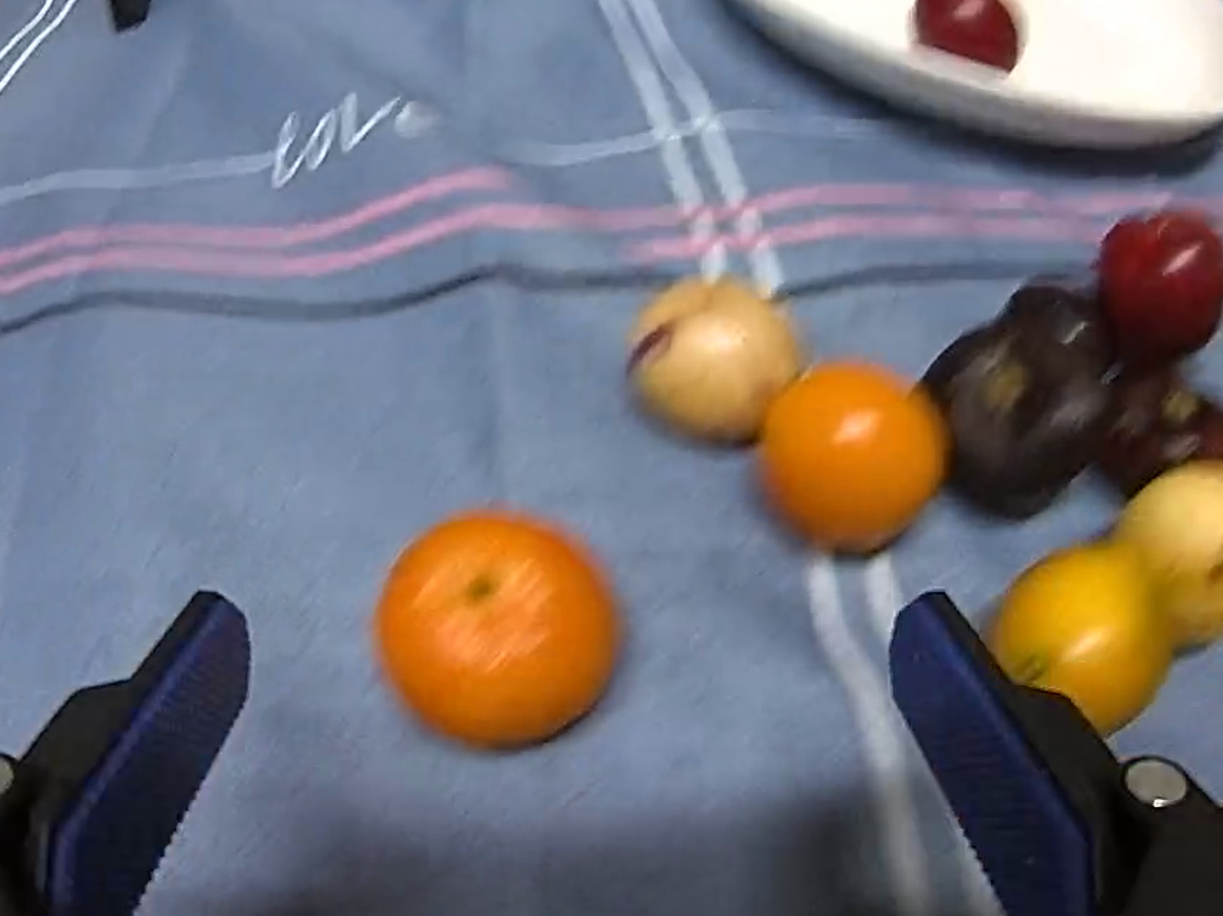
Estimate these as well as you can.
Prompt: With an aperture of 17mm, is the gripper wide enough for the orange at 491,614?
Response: nope

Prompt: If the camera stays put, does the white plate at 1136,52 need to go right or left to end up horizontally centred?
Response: left

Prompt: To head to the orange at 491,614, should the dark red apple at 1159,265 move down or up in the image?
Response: down

